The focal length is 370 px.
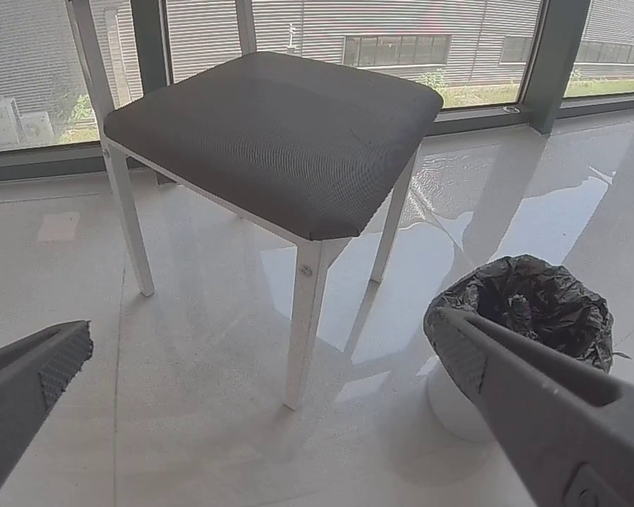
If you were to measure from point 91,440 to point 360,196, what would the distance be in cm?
56.9

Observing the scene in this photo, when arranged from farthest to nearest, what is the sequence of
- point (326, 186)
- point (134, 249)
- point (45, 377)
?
point (134, 249) > point (326, 186) > point (45, 377)

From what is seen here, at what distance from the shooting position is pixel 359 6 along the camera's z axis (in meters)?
0.931

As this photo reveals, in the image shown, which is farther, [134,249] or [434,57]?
[434,57]

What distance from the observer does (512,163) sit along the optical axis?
1215 millimetres

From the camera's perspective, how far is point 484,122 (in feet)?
4.364

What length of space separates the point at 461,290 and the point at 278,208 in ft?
1.083

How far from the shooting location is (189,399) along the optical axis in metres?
0.615

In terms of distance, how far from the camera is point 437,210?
40.24 inches

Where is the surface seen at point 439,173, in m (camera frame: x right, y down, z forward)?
(0.389, -0.234, 1.140)

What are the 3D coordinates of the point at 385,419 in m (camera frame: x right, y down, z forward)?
(0.119, 0.282, 0.638)

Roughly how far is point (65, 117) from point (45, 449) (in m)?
0.845

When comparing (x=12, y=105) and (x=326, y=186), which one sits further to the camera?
(x=12, y=105)

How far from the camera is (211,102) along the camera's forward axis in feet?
1.440

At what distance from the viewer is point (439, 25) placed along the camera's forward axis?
3.493 ft

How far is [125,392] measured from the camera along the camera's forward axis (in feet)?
1.961

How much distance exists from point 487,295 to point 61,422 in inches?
27.33

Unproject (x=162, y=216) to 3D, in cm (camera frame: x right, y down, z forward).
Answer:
(-38.6, -8.1, 88.8)

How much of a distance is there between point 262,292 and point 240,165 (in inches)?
18.40

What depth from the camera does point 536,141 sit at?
1343mm

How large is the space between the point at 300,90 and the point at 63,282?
2.136 ft

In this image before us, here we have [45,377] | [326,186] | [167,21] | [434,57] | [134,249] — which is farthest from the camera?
[434,57]

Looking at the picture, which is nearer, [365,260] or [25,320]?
[25,320]
